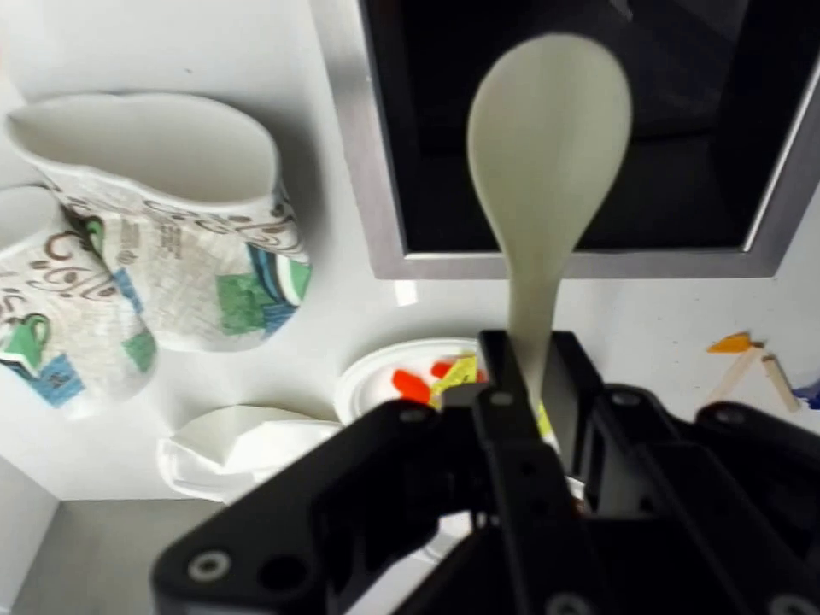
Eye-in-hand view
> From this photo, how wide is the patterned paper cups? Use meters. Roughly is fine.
0.12
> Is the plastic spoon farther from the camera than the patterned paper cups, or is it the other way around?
patterned paper cups
